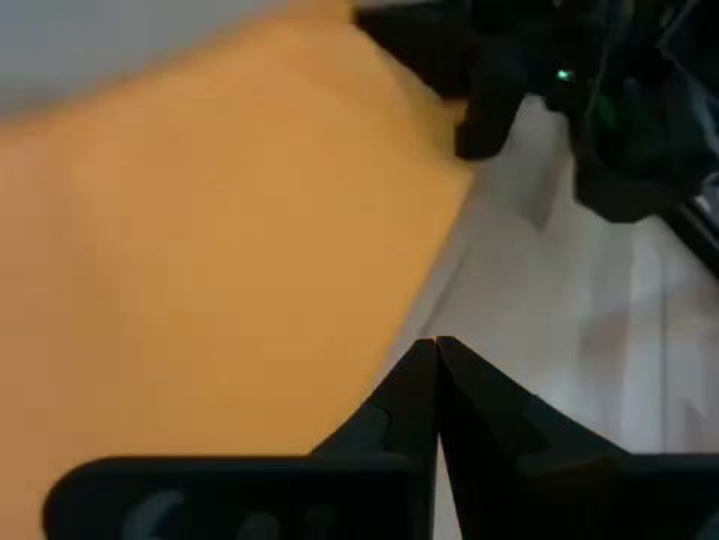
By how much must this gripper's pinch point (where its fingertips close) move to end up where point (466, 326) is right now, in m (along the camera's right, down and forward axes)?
(0.036, 0.007, 0.127)

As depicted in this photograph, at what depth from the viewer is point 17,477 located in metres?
0.120

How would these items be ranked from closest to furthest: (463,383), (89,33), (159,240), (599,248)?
(463,383) < (159,240) < (89,33) < (599,248)

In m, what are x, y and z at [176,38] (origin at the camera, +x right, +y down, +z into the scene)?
(-0.084, -0.106, 0.227)

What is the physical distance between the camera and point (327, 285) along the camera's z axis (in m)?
0.201

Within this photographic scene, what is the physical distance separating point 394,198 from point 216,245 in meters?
0.103

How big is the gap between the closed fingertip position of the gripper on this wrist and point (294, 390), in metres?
0.075

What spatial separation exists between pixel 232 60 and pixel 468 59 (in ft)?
0.460

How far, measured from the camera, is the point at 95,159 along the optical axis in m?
0.174

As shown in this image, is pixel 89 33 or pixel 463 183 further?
pixel 463 183

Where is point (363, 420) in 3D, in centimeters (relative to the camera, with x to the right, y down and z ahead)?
(0.1, 2.1, 6.7)

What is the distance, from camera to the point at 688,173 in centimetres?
25.2

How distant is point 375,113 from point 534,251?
13.2cm

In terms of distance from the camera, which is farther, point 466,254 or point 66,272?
point 466,254

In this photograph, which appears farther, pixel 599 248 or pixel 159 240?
pixel 599 248

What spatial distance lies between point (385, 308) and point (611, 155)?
0.162 m

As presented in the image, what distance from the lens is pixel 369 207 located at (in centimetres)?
23.9

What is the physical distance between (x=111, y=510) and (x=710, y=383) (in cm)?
44.3

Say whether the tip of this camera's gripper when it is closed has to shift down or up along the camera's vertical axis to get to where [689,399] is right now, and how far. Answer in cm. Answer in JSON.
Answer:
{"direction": "down", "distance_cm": 7.1}

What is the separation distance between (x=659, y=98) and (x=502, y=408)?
26.9 cm

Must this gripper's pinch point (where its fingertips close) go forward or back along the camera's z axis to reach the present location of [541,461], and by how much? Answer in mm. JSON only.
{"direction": "back", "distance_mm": 55}

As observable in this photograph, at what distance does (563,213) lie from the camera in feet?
1.181

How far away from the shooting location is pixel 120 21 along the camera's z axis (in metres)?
0.213

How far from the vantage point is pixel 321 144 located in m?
0.241

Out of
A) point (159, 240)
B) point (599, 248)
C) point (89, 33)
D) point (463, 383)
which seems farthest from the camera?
point (599, 248)

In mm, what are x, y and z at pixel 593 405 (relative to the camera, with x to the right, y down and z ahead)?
(130, 75, 260)

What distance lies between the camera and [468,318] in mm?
239
